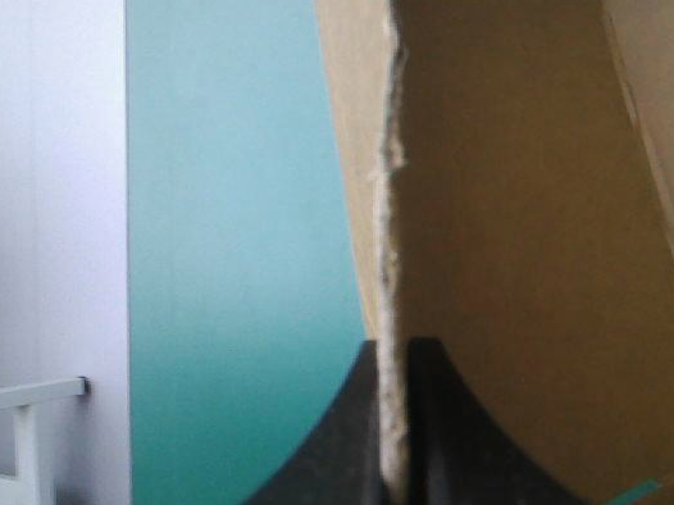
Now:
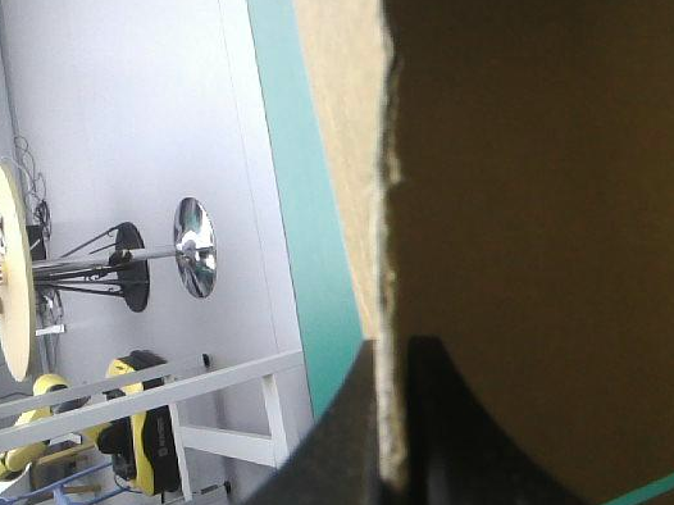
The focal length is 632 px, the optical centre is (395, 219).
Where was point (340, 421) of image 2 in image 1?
on the gripper
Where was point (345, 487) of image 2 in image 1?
on the gripper
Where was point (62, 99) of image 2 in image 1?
out of view
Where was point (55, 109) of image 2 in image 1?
out of view
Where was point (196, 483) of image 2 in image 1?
out of view
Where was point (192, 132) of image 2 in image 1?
out of view
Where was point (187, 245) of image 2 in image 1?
out of view
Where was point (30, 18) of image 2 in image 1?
out of view
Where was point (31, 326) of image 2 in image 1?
out of view
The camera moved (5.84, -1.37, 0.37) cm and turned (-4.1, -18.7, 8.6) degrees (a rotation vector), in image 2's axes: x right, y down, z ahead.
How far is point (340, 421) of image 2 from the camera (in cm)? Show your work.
Match in image 1: it moves with the camera, so can't triangulate
Estimated depth ≈ 8.7 cm
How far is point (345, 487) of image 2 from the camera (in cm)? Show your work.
Match in image 1: it moves with the camera, so can't triangulate
Estimated depth ≈ 7.1 cm
